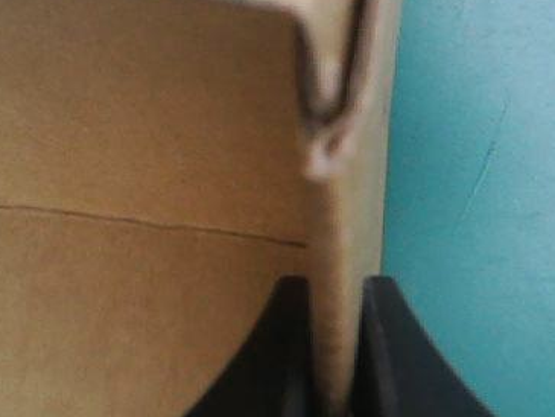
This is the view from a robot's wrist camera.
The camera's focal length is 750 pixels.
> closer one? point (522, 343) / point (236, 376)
It looks like point (236, 376) is nearer.
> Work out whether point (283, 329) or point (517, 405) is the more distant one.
Point (517, 405), it's more distant.
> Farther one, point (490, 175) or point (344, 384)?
Point (490, 175), I'd say.
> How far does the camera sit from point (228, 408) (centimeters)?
The camera is 8.4 cm from point (228, 408).
